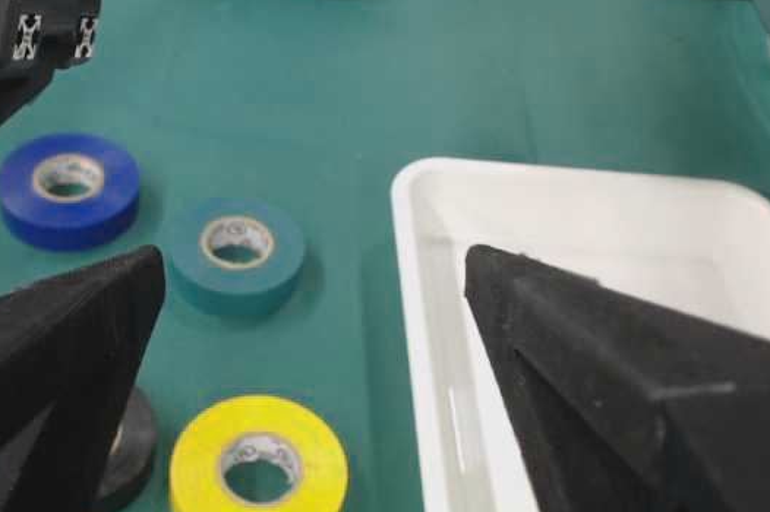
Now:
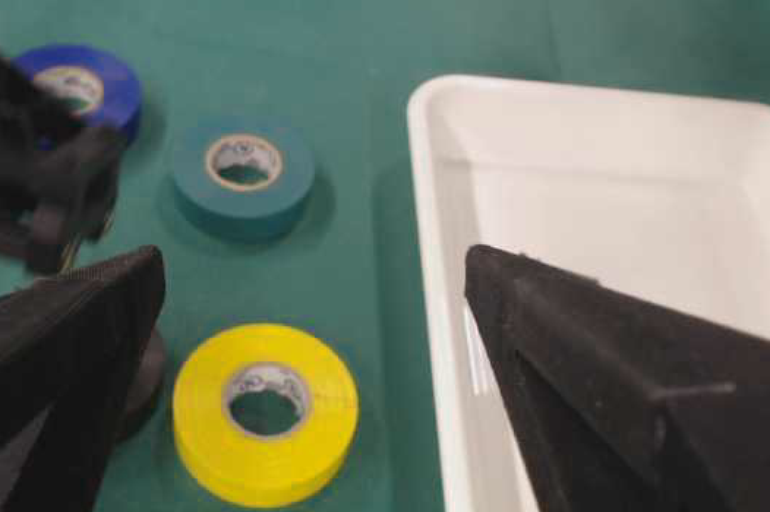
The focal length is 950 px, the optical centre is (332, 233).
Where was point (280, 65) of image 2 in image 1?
[271, 150]
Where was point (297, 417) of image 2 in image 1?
[289, 486]
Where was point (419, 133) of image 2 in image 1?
[403, 214]
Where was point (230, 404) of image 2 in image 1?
[225, 473]
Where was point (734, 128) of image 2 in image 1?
[701, 205]
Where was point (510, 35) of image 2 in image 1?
[488, 120]
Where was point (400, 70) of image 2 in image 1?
[385, 154]
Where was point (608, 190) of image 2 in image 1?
[584, 266]
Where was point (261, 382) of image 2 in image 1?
[254, 452]
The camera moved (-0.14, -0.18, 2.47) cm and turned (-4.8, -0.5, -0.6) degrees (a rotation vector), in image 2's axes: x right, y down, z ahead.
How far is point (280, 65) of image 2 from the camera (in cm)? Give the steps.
In image 1: (271, 150)
Lens distortion: small
With the camera's turn undone = (271, 150) rotated by (4.8, 0.5, 0.6) degrees = (280, 68)
Shift in y = 68 - 65 = 3 px, too small to triangulate
Estimated depth ~ 54.1 cm
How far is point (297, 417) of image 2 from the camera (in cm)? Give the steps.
In image 1: (289, 486)
Lens distortion: small
With the camera's turn undone = (289, 486) rotated by (4.8, 0.5, 0.6) degrees = (296, 402)
Shift in y = 402 - 417 = -15 px
Pixels from centre = 402 - 233 = 169 px
Depth = (focal length * move down - pixels from centre * move ahead) / shift = (950 * (-0.18) - 169 * 2.47) / (-15) = (-171 - 417.43) / (-15) = -588.43 / (-15) = 39.2 cm
